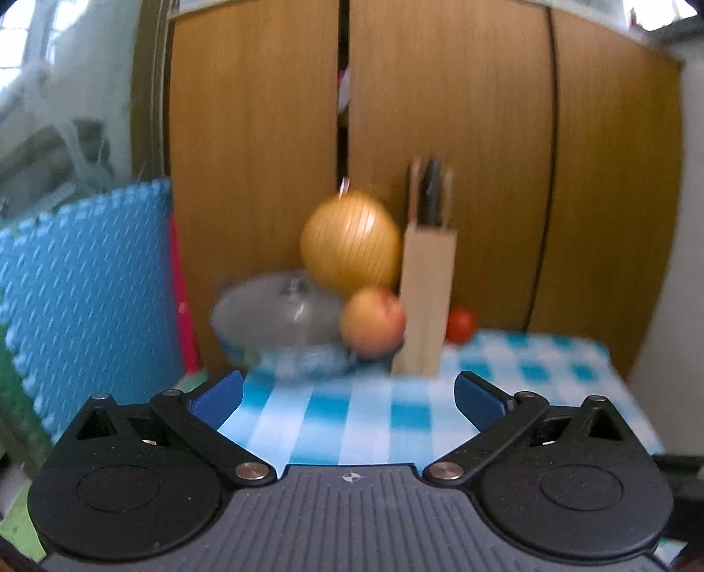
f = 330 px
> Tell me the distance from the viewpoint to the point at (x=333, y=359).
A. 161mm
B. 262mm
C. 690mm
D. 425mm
D.
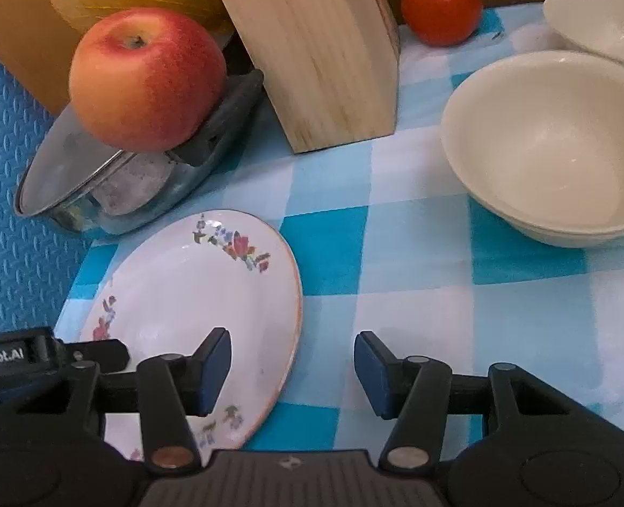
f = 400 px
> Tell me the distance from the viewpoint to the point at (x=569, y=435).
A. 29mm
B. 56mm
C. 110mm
B.
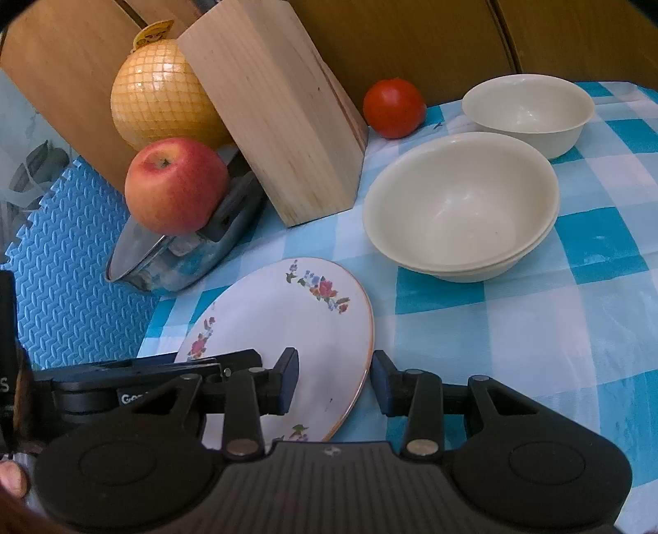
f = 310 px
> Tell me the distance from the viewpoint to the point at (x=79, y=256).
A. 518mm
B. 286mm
A.
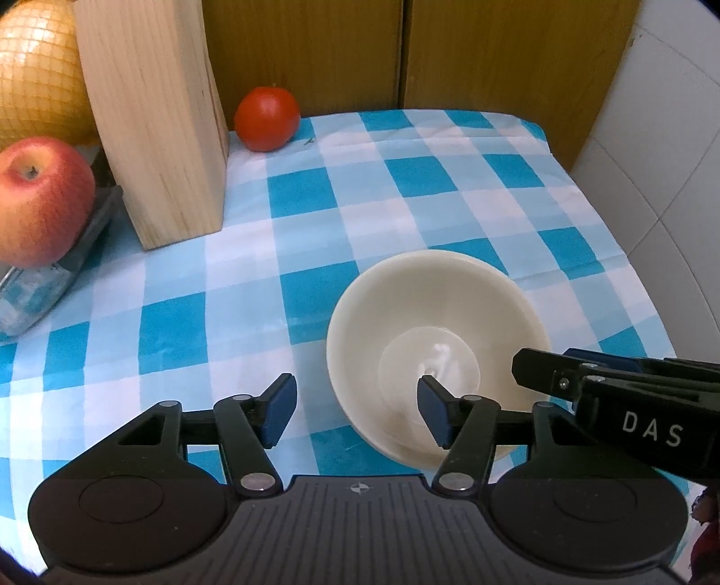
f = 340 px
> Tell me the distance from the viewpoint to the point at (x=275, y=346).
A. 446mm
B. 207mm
B.
